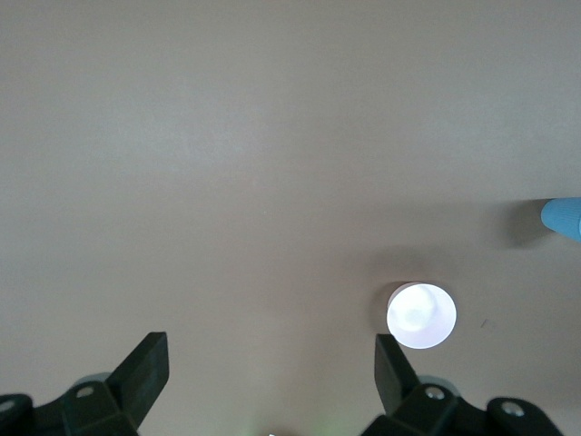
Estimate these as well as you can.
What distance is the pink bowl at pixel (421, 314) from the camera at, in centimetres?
63.1 cm
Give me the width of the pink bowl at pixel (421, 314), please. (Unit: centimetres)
12.4 cm
